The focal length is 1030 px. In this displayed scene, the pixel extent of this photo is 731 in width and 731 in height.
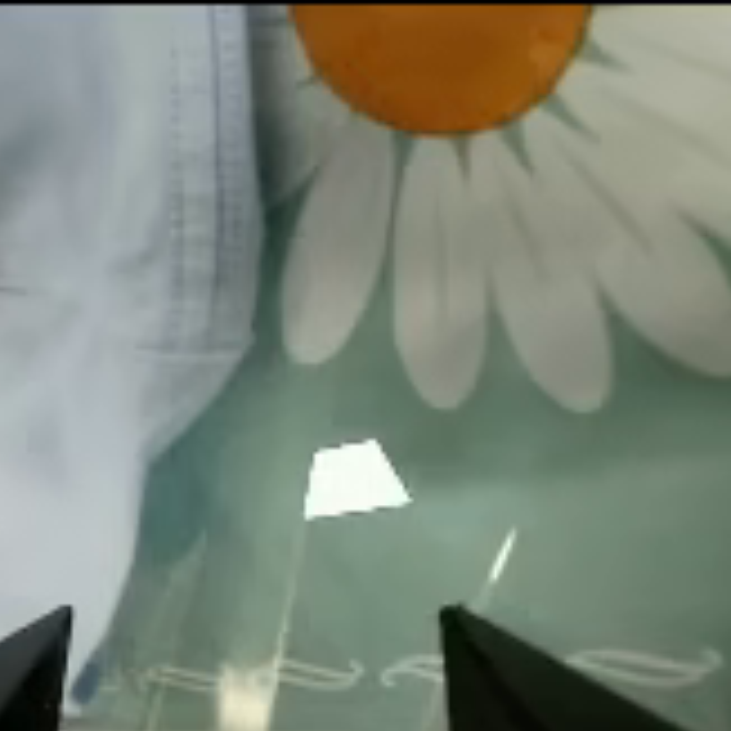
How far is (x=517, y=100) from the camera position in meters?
0.139

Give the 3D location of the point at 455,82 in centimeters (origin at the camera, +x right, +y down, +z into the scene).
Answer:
(1.1, -3.7, 14.0)

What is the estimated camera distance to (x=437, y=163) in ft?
0.490

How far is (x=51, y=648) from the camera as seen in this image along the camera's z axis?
168mm

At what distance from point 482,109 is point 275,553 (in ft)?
0.355

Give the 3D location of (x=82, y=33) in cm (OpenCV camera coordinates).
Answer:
(-4.0, -4.7, 14.4)

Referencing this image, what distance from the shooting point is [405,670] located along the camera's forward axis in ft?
0.725

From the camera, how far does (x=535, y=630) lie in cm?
20.1

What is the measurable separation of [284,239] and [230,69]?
33mm

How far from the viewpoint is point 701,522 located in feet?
0.570

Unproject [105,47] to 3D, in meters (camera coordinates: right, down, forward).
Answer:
(-0.036, -0.044, 0.143)

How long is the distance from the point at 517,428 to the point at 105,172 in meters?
0.078

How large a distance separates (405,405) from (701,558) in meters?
0.055

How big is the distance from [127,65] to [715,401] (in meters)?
0.098

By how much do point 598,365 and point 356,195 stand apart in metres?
0.045

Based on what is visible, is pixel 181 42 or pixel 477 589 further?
pixel 477 589

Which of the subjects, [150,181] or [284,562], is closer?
[150,181]

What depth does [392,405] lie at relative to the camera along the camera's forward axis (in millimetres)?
180

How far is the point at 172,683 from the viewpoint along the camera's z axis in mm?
249

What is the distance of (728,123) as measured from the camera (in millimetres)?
134

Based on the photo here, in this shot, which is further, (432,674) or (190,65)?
(432,674)
